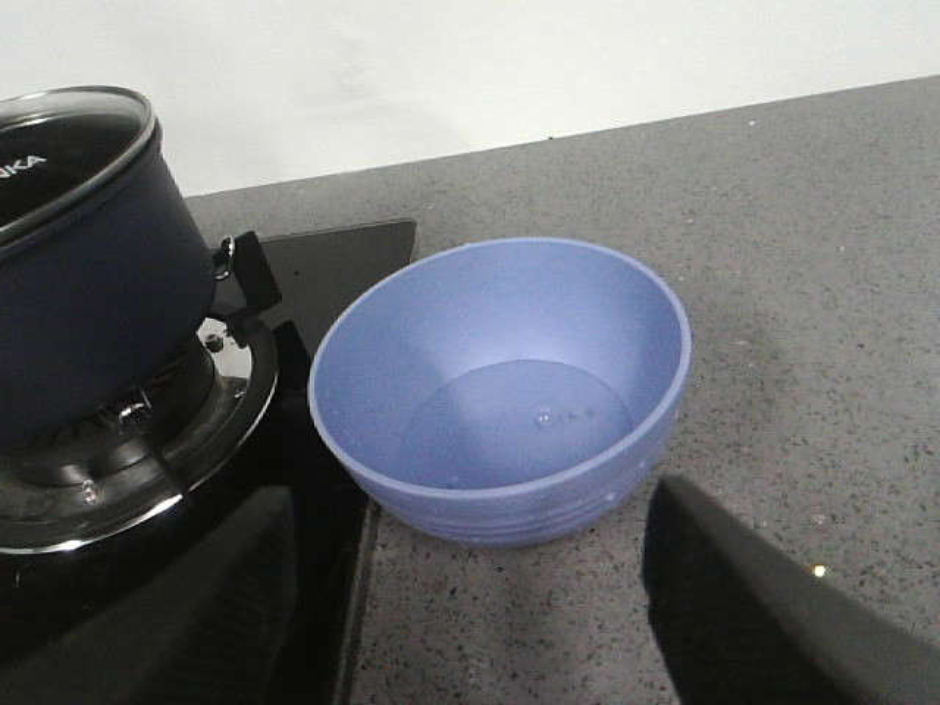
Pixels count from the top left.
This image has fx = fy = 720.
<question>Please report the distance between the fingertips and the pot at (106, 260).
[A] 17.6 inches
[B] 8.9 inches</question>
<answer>B</answer>
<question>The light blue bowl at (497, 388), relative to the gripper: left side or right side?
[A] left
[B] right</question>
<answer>B</answer>
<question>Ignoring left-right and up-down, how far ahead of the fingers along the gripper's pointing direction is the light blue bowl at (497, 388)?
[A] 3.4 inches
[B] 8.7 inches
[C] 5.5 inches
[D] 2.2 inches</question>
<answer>B</answer>
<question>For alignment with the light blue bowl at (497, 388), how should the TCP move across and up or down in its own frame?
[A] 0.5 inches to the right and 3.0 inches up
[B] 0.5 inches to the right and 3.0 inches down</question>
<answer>B</answer>
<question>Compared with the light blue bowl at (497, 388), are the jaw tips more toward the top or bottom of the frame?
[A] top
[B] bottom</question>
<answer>B</answer>
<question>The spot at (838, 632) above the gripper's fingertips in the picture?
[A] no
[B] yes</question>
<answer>A</answer>
